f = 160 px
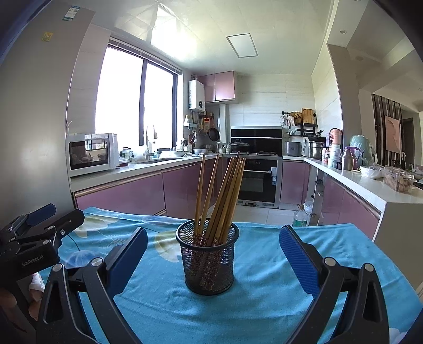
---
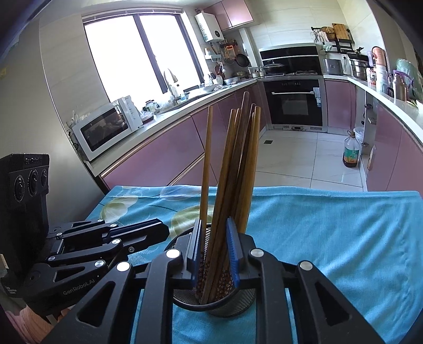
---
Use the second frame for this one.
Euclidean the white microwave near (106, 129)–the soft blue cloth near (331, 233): 1081 mm
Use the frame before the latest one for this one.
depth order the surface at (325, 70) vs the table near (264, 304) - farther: the surface at (325, 70)
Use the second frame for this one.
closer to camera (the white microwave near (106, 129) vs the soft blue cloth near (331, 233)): the soft blue cloth
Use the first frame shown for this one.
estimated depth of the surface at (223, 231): 239 mm
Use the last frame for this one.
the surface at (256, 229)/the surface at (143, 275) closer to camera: the surface at (143, 275)
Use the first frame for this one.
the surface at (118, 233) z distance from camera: 366 mm
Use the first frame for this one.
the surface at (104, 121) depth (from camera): 1284 mm
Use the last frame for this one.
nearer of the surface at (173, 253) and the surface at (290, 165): the surface at (173, 253)
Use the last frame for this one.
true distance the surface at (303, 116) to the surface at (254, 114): 2217 mm
